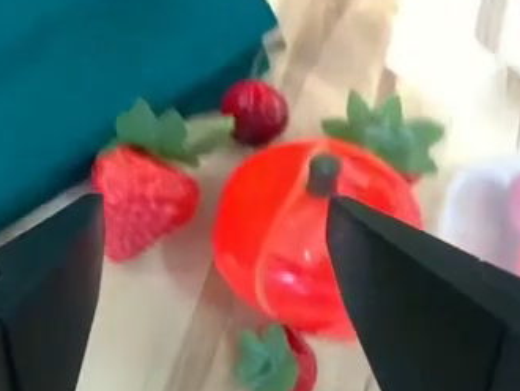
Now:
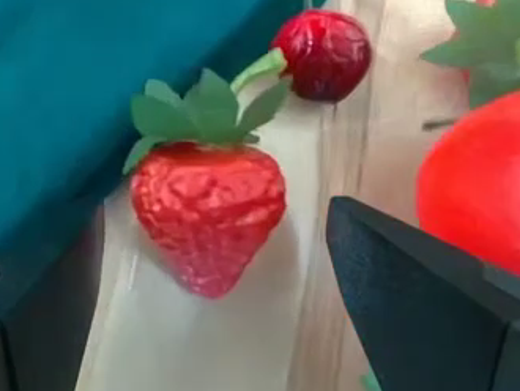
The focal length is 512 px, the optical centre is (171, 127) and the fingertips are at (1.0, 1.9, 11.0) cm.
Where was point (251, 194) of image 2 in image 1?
[173, 193]
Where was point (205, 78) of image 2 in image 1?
[175, 113]
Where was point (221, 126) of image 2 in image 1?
[171, 148]
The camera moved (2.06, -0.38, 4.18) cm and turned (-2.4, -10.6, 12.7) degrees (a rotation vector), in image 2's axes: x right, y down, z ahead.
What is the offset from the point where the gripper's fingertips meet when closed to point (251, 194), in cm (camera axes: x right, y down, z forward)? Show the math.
In image 1: (173, 193)
Lens distortion: small
With the camera's turn undone = (173, 193) rotated by (2.4, 10.6, -12.7) degrees = (280, 160)
Disparity in y = 160 - 194 = -34 px
Pixels from centre = 160 - 127 = 33 px
Depth = (focal length * move down - pixels from centre * move ahead) / disparity = (512 * (-0.38) - 33 * 4.18) / (-34) = (-194.56 - 137.94) / (-34) = -332.5 / (-34) = 9.8 cm
Right of the camera = (x - centre x) * depth / focal length = (251 - 171) * 9.8 / 512 = 1.5 cm
Down from the camera = (y - centre y) * depth / focal length = (194 - 127) * 9.8 / 512 = 1.3 cm
From the fingertips = (right, down, depth) - fingertips = (1.5, 1.3, 9.8) - (1.0, 1.9, 11.0) = (0.5, -0.6, -1.2) cm
Would the fingertips close on that exact spot? yes
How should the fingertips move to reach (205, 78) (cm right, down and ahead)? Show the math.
In image 1: (175, 113)
Lens distortion: small
With the camera's turn undone = (175, 113) rotated by (2.4, 10.6, -12.7) degrees = (265, 80)
Disparity in x = 265 - 205 = 60 px
Pixels from centre = 265 - 171 = 94 px
Depth = (focal length * move right - pixels from centre * move ahead) / disparity = (512 * 2.06 - 94 * 4.18) / 60 = (1054.72 - 392.92) / 60 = 661.8 / 60 = 11.0 cm
Right of the camera = (x - centre x) * depth / focal length = (205 - 171) * 11.0 / 512 = 0.7 cm
Down from the camera = (y - centre y) * depth / focal length = (78 - 127) * 11.0 / 512 = -1.1 cm
From the fingertips = (right, down, depth) - fingertips = (0.7, -1.1, 11.0) - (1.0, 1.9, 11.0) = (-0.3, -3.0, 0.0) cm
Would the fingertips close on that exact spot? no
